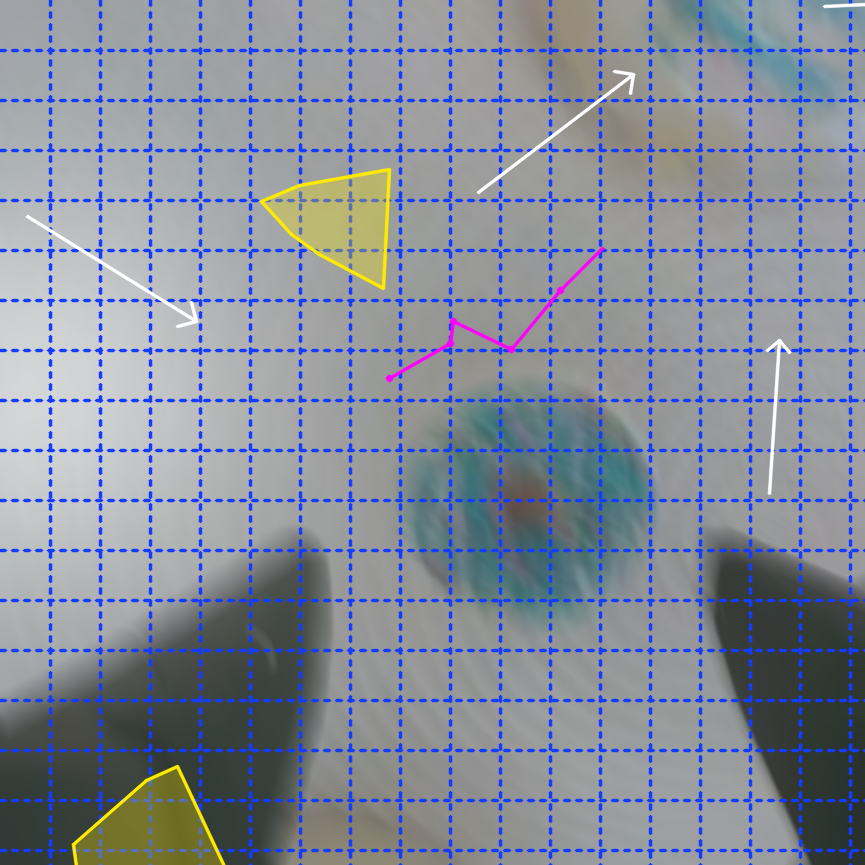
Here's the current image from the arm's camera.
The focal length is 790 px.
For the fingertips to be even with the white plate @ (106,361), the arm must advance 51 millimeters.
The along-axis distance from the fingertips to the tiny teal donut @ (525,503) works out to 51 millimeters.
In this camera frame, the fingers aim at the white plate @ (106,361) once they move up.
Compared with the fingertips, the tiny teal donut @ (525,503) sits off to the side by 5 millimeters right.
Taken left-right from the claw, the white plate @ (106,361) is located 76 millimeters left.
